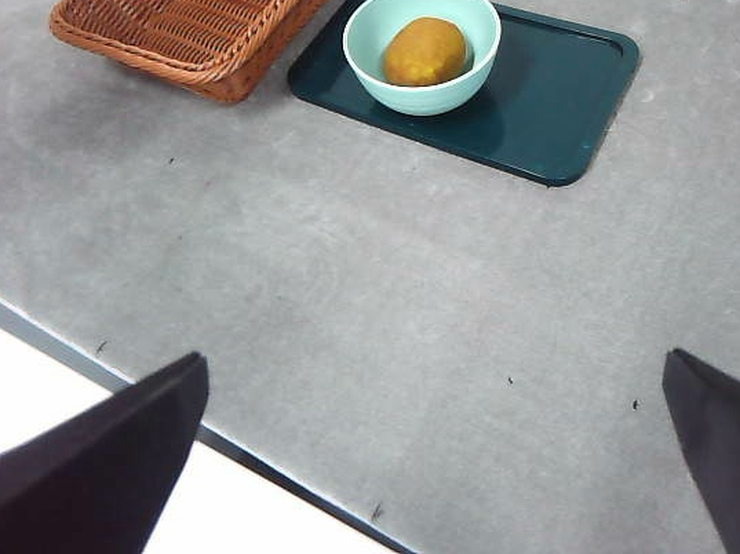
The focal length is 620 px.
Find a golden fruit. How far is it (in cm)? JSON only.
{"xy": [425, 53], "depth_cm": 47.4}
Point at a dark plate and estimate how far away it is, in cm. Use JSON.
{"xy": [562, 101], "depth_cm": 49.4}
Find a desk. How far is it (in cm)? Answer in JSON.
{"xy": [438, 305], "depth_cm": 41.4}
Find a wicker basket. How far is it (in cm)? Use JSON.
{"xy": [192, 11], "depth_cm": 58.6}
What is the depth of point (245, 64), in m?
0.496
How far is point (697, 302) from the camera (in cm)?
39.9
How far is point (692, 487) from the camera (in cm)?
34.3
